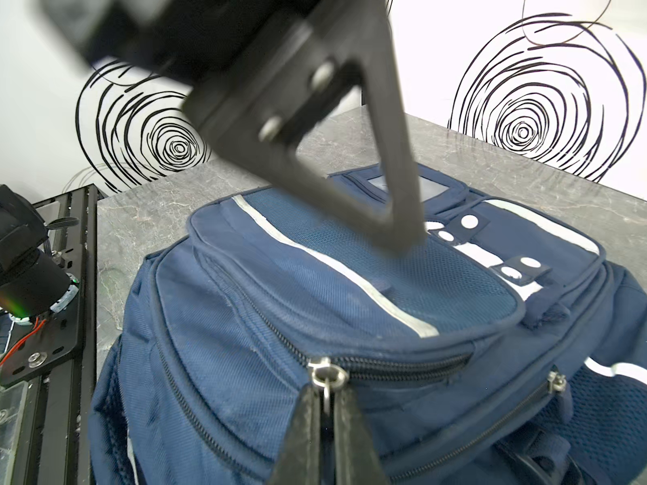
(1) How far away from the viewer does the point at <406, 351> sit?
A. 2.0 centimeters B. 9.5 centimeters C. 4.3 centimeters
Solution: B
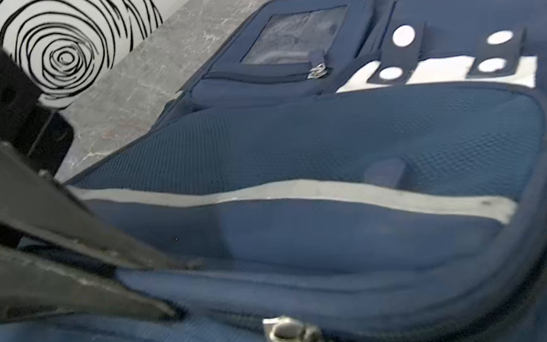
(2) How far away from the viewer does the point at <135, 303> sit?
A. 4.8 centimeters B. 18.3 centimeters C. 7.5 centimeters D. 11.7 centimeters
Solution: D
